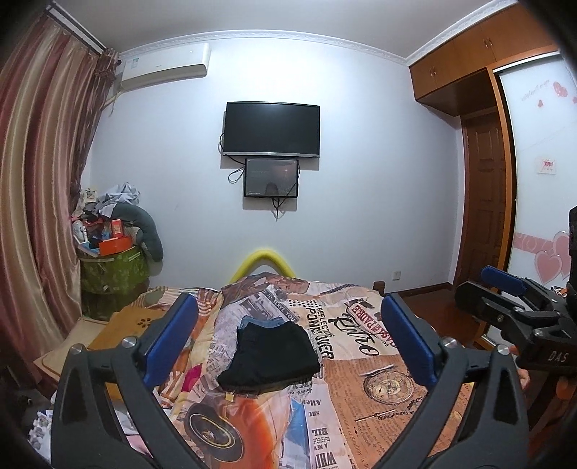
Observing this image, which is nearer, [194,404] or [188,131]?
[194,404]

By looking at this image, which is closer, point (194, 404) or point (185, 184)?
point (194, 404)

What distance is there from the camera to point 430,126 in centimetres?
180.3

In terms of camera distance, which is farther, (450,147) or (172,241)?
(450,147)

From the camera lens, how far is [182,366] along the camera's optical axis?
57.9 cm

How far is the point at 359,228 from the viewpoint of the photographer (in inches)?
72.95

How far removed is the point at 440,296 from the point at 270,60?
289.8 centimetres

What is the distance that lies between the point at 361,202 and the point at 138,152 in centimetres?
197.7

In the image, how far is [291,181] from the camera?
5.352 ft

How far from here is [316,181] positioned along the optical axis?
1.734m

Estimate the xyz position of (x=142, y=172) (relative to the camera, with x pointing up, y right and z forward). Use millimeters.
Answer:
(505, -1226, 1507)

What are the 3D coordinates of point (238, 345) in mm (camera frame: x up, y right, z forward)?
(-342, -156, 602)

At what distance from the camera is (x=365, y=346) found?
589 mm

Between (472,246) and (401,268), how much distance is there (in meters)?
0.923

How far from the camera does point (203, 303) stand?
1.048 m

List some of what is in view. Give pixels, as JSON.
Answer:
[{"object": "folded blue denim garment", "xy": [261, 323]}]

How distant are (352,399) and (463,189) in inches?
99.70

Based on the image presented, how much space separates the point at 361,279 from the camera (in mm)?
1949
